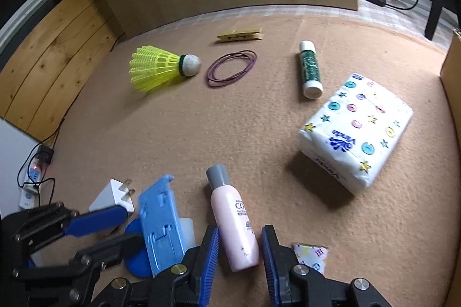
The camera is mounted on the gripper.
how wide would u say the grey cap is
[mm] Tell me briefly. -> 14 millimeters
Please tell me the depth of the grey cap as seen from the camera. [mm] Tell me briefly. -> Maybe 135 millimeters.
